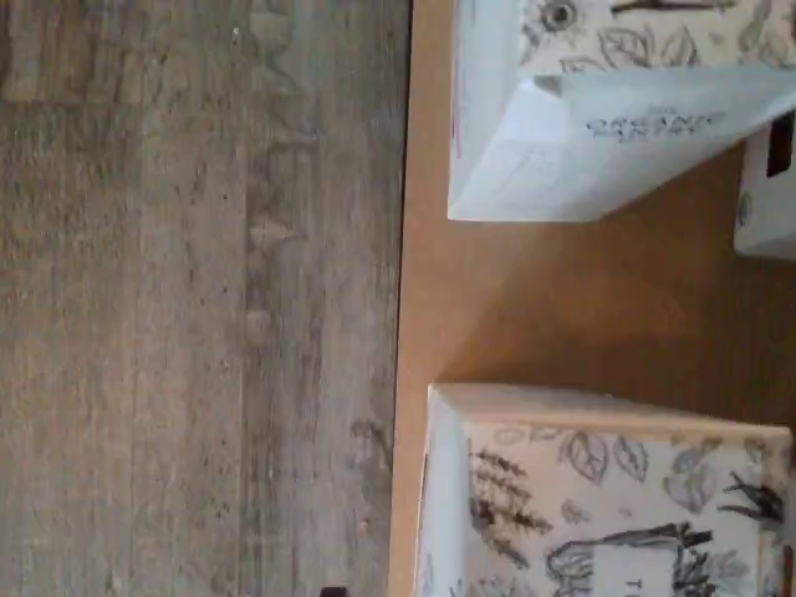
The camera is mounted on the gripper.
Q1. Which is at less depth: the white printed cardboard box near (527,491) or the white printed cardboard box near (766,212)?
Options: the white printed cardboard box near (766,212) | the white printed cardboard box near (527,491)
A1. the white printed cardboard box near (527,491)

